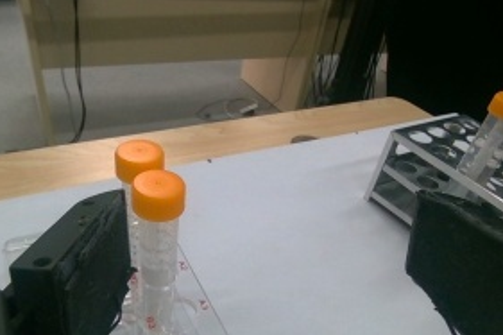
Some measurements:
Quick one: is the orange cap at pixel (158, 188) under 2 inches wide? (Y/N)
Y
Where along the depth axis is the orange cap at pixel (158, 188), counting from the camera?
Somewhere near 14.8 centimetres.
